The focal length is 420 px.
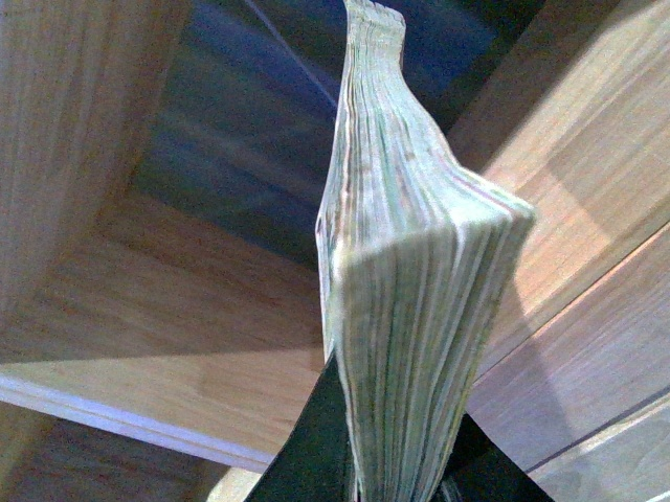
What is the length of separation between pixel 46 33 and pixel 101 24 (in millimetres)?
62

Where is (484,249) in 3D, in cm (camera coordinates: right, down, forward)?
(2.0, -0.1, 5.7)

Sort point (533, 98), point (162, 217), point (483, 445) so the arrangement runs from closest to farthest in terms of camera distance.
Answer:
1. point (483, 445)
2. point (533, 98)
3. point (162, 217)

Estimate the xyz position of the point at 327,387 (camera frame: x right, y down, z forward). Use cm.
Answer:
(-0.1, 2.5, 7.8)

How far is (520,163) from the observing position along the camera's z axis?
0.344 meters

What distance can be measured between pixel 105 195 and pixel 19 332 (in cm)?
17.3

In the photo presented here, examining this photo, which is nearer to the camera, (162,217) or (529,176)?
(529,176)

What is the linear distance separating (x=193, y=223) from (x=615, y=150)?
19.09 inches

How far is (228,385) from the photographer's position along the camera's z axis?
413mm

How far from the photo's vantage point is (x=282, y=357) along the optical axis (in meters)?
0.475

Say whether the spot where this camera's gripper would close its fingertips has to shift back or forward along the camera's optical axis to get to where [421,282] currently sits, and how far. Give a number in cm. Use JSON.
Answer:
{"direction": "back", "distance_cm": 4.5}

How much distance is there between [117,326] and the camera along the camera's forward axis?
0.399 metres

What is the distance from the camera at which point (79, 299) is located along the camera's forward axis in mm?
399

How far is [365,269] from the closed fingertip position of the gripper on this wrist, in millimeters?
51

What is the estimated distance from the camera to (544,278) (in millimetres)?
270

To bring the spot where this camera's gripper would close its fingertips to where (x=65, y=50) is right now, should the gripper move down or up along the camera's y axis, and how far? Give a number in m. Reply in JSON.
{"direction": "up", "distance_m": 0.142}

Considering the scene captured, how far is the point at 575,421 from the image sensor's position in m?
0.341

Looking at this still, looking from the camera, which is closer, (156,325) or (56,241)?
(56,241)

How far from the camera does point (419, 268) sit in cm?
5.5

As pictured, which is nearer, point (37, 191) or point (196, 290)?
point (37, 191)

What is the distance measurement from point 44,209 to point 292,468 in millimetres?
342

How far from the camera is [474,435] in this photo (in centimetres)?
6.8

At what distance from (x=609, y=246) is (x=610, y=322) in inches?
2.49

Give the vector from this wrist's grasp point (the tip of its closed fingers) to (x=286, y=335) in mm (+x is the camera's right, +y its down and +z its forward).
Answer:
(-67, 74, 403)

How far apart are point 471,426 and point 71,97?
313 mm

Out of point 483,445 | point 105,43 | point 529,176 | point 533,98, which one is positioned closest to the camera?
point 483,445

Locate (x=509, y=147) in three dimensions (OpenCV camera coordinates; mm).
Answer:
(154, -95, 367)
